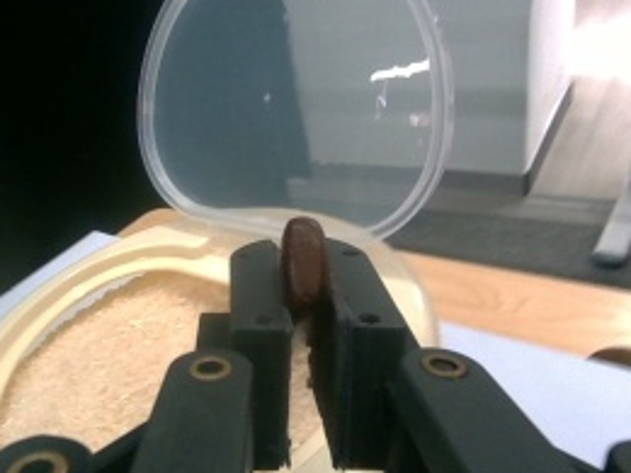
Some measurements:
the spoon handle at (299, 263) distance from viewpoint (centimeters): 9.3
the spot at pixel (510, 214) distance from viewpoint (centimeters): 174.3
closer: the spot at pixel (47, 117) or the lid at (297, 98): lid at (297, 98)
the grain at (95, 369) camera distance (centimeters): 21.8
